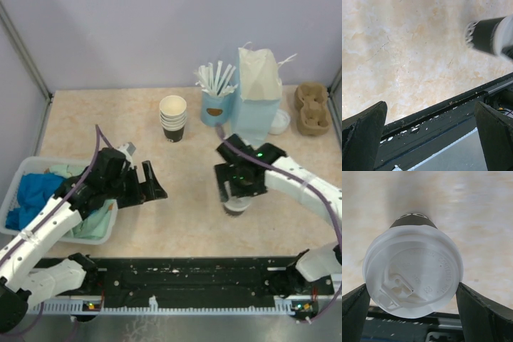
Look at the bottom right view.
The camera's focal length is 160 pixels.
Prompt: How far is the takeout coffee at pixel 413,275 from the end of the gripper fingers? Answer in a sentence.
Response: It measures 21 mm.

